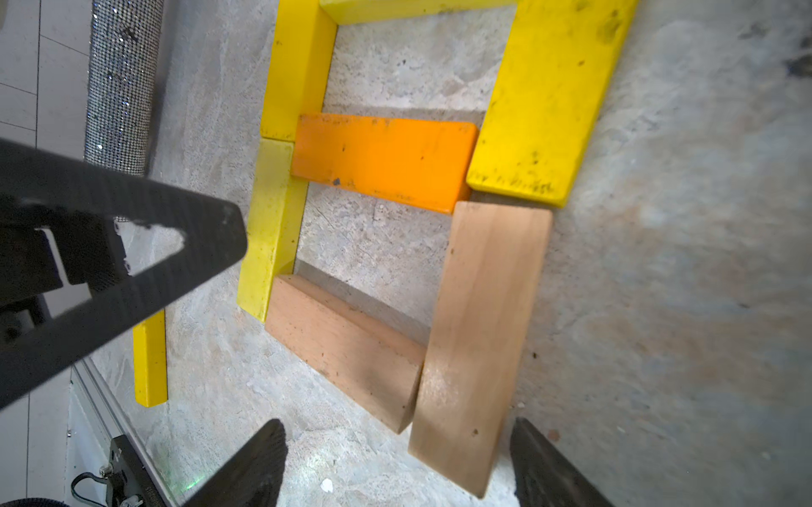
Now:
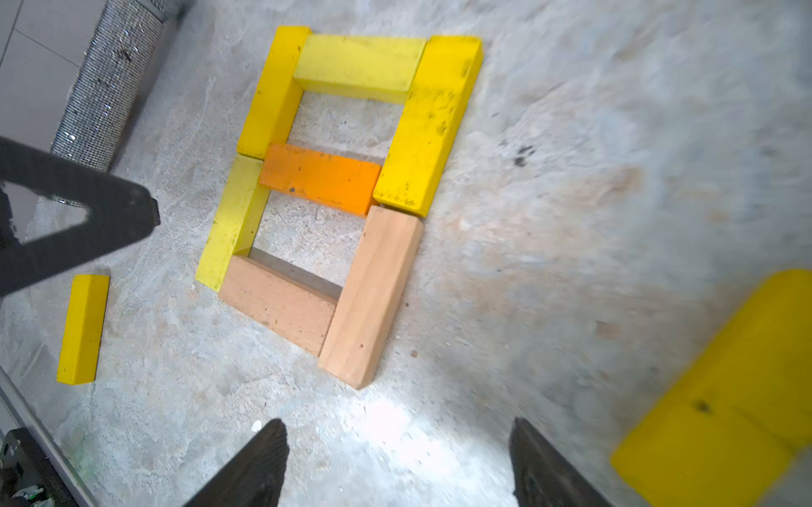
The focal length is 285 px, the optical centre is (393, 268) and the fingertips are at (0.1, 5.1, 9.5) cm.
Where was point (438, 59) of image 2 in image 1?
out of view
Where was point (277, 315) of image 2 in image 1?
[338, 365]
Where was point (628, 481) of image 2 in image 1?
out of view
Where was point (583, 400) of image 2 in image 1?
out of view
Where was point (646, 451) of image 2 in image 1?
out of view
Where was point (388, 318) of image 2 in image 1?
[509, 385]
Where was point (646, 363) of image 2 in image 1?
out of view
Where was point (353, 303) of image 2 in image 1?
[451, 363]
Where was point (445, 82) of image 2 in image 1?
out of view
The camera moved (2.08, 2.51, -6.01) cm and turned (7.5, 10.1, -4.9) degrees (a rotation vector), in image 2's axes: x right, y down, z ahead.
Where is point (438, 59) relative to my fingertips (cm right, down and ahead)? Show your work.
Match in image 1: out of view, so can't triangulate
Depth ≈ 15.7 cm
Right of the camera ≈ 2.5 cm
Down from the camera ≈ -10.7 cm
From the fingertips = (right, down, depth) - fingertips = (2.5, -10.7, 15.7) - (0.1, 5.1, 9.5) = (2.4, -15.8, 6.2) cm
Between the fingers? no
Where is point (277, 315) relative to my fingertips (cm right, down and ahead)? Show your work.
Match in image 1: (338, 365)
Lens distortion: small
Corrected for the turn = (338, 365) rotated by (-7.5, -10.1, 4.9) degrees = (268, 408)
Parallax in y = 408 - 315 = 93 px
Pixels from centre = 408 - 268 = 140 px
Depth = (focal length * move down - pixels from centre * move ahead) / parallax = (285 * 2.51 - 140 * (-6.01)) / 93 = (715.35 - (-841.4)) / 93 = 1556.75 / 93 = 16.7 cm
Right of the camera ≈ -6.8 cm
Down from the camera ≈ 2.6 cm
From the fingertips = (right, down, depth) - fingertips = (-6.8, 2.6, 16.7) - (0.1, 5.1, 9.5) = (-6.9, -2.5, 7.2) cm
Between the fingers? no
